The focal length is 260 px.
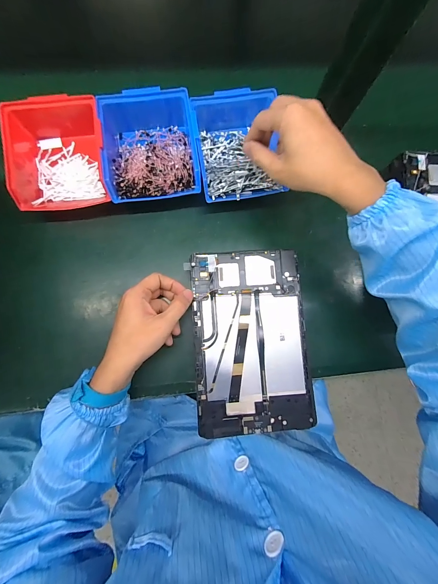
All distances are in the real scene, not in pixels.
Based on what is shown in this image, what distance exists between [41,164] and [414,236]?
48.0 cm

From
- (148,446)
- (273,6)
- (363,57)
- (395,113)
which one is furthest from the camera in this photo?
(273,6)

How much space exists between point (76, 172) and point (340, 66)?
1.210ft

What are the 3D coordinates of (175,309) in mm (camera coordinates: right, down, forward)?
(-53, 21, 318)

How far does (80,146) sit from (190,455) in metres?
0.487

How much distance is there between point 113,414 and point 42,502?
0.332 ft

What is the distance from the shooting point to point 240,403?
34.4 cm

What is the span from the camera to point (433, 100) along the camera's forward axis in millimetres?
589

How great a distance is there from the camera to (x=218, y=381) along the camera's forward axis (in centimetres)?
34.6

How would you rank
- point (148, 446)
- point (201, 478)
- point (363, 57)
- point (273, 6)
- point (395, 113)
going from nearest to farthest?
1. point (363, 57)
2. point (201, 478)
3. point (148, 446)
4. point (395, 113)
5. point (273, 6)

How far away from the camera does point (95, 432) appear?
0.300 meters

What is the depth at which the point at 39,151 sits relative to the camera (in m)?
0.387

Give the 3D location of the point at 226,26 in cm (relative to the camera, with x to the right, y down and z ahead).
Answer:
(2.6, -86.8, 85.8)

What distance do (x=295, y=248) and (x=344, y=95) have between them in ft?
0.635

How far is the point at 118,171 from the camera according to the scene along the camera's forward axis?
0.366m

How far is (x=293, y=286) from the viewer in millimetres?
365

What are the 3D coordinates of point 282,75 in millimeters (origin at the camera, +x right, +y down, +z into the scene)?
(217, -741, 898)

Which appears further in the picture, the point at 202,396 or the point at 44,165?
the point at 44,165

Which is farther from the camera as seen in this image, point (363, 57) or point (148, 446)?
point (148, 446)

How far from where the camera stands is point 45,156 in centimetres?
39.0

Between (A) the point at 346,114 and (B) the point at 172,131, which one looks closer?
(A) the point at 346,114

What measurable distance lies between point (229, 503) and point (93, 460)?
0.163 meters

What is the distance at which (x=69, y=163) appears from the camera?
0.383 metres
